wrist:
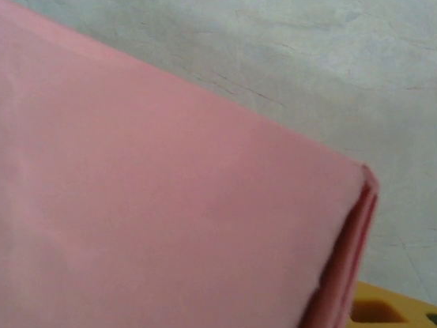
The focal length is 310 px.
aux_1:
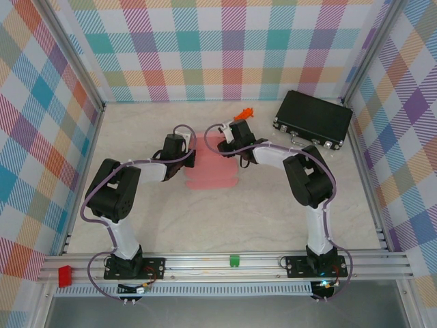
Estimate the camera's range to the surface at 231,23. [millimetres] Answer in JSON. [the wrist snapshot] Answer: {"value_mm": 191}
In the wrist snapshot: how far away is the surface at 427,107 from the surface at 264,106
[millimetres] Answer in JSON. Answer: {"value_mm": 86}
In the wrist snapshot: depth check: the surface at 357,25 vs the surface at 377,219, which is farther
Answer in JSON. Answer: {"value": "surface at 357,25"}
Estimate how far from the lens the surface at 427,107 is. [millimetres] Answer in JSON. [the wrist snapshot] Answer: {"value_mm": 160}
